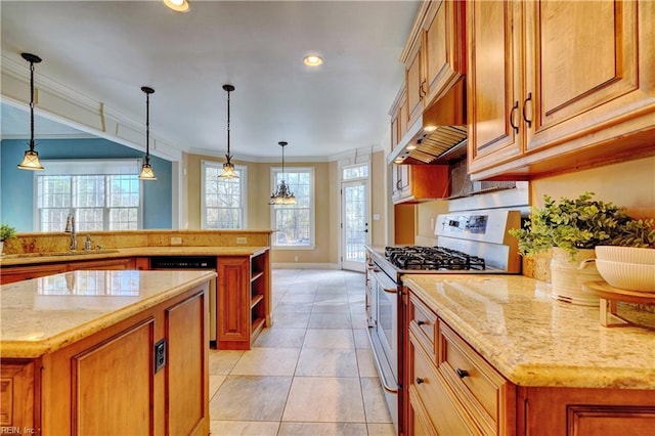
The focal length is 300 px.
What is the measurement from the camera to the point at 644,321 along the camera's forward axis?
2.73 feet

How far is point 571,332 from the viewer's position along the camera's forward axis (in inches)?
30.1

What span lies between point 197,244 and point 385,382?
255 cm

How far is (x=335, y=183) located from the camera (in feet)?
23.5

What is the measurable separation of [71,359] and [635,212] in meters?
1.78

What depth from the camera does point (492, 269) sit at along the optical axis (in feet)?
5.50

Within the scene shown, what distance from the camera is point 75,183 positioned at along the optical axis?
19.4 feet

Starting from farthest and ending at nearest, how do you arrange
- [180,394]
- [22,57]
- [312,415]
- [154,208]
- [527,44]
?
[154,208] > [22,57] > [312,415] > [180,394] > [527,44]

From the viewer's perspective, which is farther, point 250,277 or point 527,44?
point 250,277

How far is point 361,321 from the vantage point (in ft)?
11.4

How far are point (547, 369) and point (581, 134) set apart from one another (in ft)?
2.05

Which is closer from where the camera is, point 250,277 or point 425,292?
point 425,292

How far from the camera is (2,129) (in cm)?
560

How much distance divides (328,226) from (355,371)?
197 inches

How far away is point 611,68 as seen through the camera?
73 cm

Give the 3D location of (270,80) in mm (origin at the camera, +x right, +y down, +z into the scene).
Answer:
(-617, -1495, 3248)

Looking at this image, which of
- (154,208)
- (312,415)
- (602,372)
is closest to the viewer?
(602,372)

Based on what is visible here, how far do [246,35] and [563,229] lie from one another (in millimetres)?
2531

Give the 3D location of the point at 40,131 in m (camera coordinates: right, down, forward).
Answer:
(-5.53, -1.67, 5.76)

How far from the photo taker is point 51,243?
10.0ft

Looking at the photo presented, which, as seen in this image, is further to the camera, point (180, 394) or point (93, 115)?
point (93, 115)

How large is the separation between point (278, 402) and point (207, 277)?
3.40 feet

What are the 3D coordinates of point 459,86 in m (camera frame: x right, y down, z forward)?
(0.67, -0.67, 1.51)
